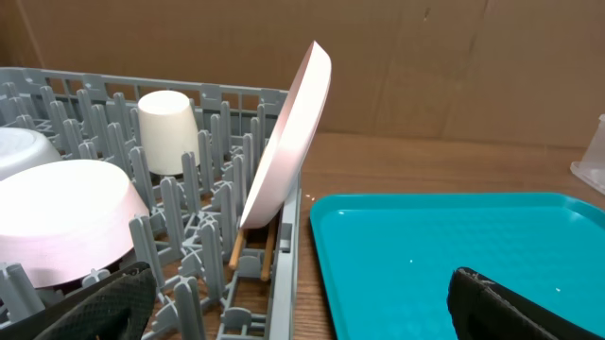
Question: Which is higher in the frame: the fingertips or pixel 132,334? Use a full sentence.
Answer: The fingertips are higher in the frame.

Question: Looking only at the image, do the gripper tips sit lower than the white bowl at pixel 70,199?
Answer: Yes.

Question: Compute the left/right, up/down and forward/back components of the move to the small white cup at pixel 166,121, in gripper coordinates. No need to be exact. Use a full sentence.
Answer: Shift 15 centimeters to the left, 3 centimeters down and 26 centimeters forward.

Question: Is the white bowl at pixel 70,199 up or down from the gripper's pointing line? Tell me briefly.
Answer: The gripper should go down.

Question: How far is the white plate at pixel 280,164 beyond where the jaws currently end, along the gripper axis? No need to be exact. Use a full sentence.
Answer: The gripper's remaining advance to be level with the white plate at pixel 280,164 is 13 centimeters.

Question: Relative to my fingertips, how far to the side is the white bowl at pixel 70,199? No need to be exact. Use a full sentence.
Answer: The TCP must translate sideways to align with the white bowl at pixel 70,199, by 17 centimeters to the left.

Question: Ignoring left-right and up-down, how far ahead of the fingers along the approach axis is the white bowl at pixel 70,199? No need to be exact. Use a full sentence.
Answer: The axial distance from the jaws to the white bowl at pixel 70,199 is 12 centimeters.

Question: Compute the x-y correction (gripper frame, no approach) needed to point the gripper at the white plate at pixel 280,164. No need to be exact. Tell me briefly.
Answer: Go 2 centimeters to the left and 2 centimeters down.

